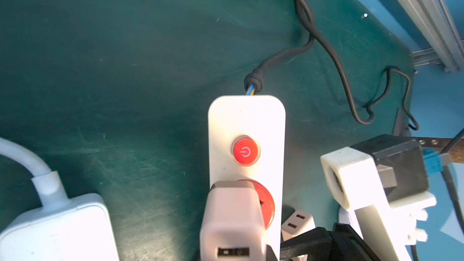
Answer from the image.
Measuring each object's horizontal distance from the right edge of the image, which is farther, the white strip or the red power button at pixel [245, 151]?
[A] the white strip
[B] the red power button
A
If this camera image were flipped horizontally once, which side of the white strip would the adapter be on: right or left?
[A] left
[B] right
A
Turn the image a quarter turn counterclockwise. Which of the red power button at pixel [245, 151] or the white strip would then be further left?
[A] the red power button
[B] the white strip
A
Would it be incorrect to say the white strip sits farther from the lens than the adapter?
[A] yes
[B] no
B
